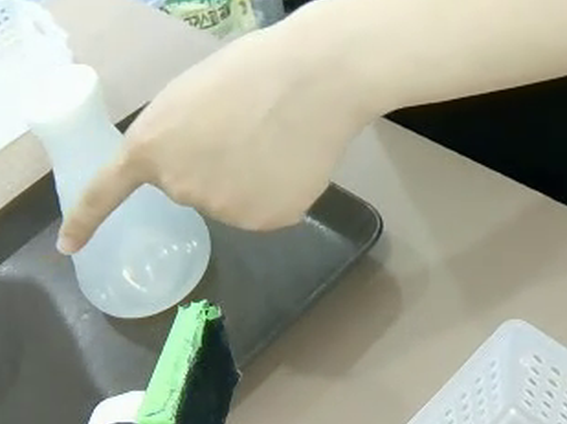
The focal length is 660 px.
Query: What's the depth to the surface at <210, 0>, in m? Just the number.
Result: 2.030
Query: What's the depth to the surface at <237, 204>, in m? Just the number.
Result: 0.287
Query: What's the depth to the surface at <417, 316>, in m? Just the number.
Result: 0.432
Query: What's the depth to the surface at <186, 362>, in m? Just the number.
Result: 0.123
